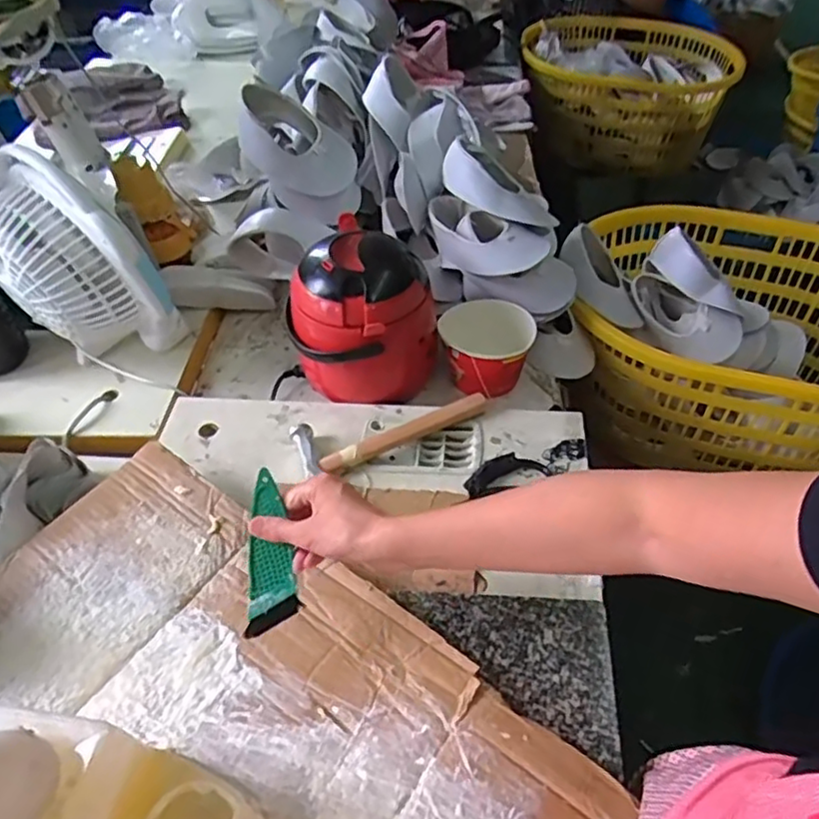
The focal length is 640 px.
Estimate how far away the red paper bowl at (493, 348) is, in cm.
89.5
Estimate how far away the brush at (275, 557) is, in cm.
56.1
